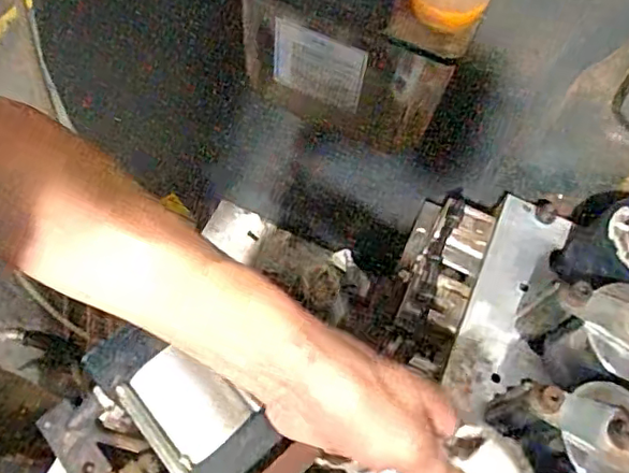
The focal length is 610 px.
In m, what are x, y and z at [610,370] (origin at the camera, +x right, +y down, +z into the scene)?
(0.190, 0.084, 0.417)

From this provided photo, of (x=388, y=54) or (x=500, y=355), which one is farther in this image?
(x=500, y=355)

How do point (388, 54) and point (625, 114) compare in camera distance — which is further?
point (625, 114)

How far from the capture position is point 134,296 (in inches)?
13.37

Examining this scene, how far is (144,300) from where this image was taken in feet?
1.110

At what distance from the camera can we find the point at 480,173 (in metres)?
0.583

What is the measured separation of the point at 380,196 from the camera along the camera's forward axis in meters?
0.680

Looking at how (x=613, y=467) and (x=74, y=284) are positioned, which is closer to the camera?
(x=74, y=284)

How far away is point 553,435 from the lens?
16.42 inches

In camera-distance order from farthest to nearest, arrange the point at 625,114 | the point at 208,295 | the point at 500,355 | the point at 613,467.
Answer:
1. the point at 500,355
2. the point at 625,114
3. the point at 613,467
4. the point at 208,295

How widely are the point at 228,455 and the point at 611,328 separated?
0.257 metres

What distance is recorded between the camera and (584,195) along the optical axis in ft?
1.787

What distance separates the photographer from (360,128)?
616 millimetres

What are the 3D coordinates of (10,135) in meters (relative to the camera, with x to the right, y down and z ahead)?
(-0.169, -0.056, 0.328)

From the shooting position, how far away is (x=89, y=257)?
1.108 feet

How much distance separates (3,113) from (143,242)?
106 millimetres

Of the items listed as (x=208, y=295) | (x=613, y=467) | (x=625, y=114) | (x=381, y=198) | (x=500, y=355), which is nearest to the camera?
(x=208, y=295)

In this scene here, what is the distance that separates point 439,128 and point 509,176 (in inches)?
3.07

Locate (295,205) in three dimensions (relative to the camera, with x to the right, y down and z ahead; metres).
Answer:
(-0.025, -0.041, 0.777)

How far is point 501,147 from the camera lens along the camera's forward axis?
0.545m

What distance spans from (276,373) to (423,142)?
1.097 ft

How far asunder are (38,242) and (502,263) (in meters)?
0.365

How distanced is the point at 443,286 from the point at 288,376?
23.8 cm
